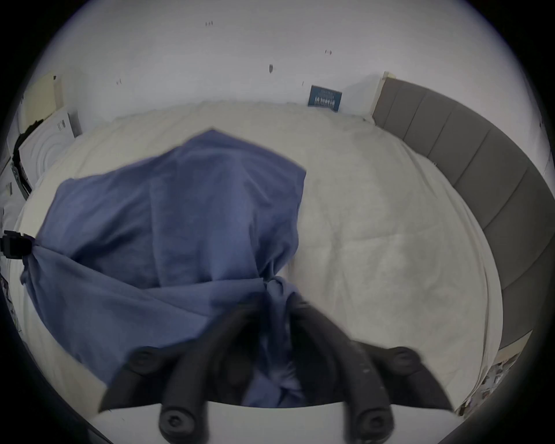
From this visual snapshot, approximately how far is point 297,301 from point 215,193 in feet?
0.389

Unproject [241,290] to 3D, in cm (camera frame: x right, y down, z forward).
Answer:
(-2.7, 5.1, 11.4)

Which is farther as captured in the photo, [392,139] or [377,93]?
[377,93]

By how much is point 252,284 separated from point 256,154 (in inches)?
5.57

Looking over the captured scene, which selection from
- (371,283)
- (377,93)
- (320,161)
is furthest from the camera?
(377,93)

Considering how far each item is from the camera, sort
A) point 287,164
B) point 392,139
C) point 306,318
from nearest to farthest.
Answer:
point 306,318 → point 287,164 → point 392,139

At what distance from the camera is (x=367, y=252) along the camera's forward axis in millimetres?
175

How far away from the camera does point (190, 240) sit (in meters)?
0.140

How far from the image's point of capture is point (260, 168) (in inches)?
6.90

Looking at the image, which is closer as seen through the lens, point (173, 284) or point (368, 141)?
point (173, 284)

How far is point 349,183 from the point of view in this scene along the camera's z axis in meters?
0.245

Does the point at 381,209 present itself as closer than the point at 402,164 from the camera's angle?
Yes

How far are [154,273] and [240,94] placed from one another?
92.3cm

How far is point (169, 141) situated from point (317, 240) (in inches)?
14.56

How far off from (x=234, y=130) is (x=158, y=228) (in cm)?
29.4

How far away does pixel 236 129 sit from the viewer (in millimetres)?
341

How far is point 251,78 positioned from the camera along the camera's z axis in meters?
0.624

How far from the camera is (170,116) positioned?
1.430 ft

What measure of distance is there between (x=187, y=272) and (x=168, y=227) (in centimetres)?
5.3

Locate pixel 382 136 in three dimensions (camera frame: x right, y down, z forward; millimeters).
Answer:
(379, -309, 463)

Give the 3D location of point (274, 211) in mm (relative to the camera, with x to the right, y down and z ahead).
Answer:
(-3, -11, 166)

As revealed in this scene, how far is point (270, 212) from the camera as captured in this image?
16.2 cm

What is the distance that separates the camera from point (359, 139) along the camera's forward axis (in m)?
0.385
